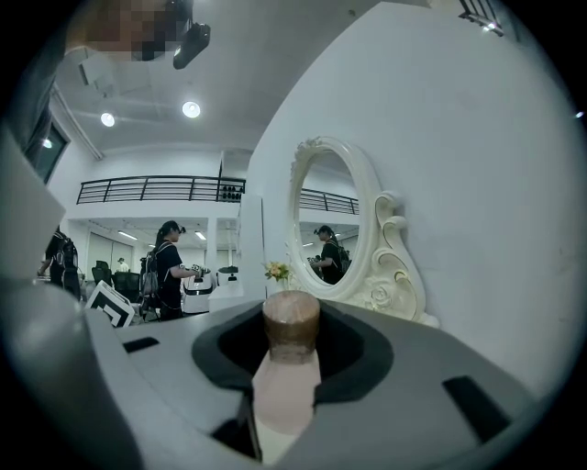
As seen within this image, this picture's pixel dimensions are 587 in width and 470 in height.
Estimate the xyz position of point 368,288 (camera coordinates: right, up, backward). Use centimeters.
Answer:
(19.3, -14.2, -31.7)

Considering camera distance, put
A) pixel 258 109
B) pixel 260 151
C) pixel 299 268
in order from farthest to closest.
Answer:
pixel 258 109 → pixel 260 151 → pixel 299 268

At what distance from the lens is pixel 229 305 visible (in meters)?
1.21

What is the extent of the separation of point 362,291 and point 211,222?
11.450 feet

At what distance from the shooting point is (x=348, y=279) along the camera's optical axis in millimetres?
368

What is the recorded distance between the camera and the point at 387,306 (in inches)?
10.01

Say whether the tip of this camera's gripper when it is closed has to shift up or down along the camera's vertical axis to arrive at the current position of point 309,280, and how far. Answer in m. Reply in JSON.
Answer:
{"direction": "down", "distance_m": 0.150}

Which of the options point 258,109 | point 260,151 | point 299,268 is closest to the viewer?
point 299,268

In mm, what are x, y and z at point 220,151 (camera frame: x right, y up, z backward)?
(-2313, 2628, -3724)

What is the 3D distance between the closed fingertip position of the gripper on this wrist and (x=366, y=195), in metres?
0.32

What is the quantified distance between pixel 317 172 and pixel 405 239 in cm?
46.9

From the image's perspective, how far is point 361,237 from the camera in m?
0.33

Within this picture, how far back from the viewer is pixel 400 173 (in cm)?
27.3

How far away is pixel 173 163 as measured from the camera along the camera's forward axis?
3.14m

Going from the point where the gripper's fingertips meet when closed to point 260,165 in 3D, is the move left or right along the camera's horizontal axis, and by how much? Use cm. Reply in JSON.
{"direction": "left", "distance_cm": 45.5}

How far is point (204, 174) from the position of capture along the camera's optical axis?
354.3cm

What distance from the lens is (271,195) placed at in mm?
1261

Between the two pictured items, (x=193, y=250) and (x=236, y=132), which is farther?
(x=193, y=250)

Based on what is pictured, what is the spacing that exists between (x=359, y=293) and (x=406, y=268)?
15.1 cm

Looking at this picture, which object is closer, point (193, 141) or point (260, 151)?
point (260, 151)

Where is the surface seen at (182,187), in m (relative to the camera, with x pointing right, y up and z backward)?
(-3.025, 1.249, -3.067)

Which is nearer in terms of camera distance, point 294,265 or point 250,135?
point 294,265

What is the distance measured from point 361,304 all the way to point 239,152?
4.93 m

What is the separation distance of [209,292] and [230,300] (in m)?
1.34

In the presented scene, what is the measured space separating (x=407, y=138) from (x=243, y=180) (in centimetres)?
424.5

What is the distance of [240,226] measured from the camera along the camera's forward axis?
4.727 ft

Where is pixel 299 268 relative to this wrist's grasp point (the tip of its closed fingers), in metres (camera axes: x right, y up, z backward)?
(0.036, -0.114, -0.544)
